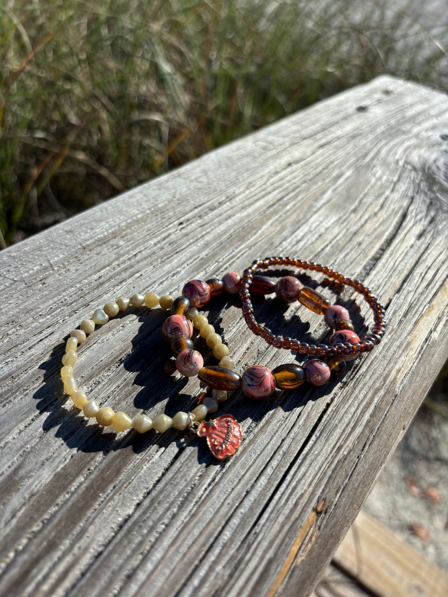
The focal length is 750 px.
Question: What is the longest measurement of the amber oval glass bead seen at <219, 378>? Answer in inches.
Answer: Around 0.6 in long.

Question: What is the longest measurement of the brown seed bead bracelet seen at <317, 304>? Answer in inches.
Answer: Around 2.5 in long.

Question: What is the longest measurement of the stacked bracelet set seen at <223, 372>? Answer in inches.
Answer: Around 5.0 in long.

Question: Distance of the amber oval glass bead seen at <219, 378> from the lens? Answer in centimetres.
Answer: Roughly 27.8 cm from the viewpoint.

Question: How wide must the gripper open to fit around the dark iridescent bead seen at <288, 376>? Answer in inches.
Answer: That'd be about 0.4 in.

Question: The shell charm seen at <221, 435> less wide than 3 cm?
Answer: Yep

